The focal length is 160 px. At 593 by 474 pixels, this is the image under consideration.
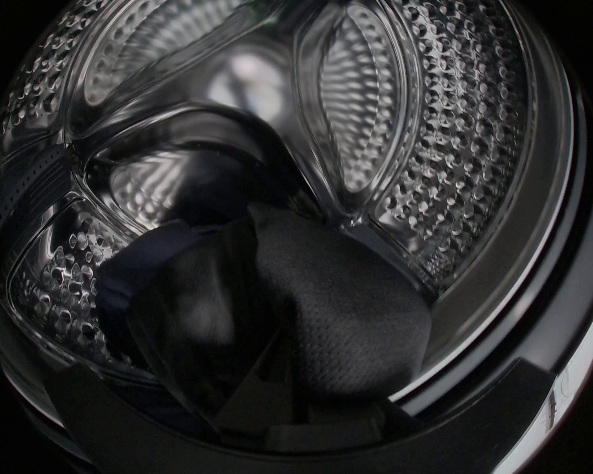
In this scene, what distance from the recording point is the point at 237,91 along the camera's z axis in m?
0.118

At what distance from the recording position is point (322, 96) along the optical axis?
143mm

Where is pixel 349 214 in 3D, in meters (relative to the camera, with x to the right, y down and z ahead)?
(0.085, -0.035, 0.252)

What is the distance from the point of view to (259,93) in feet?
0.411

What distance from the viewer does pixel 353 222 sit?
0.831ft

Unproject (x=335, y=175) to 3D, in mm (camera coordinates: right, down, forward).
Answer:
(55, -85, 213)

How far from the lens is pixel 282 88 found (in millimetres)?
126

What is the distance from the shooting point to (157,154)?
133 millimetres

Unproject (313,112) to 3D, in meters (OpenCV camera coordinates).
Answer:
(0.019, -0.138, 0.152)

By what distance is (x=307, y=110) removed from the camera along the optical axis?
0.488ft

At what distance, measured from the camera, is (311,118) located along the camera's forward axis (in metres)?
0.154

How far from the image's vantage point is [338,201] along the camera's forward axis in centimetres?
23.7
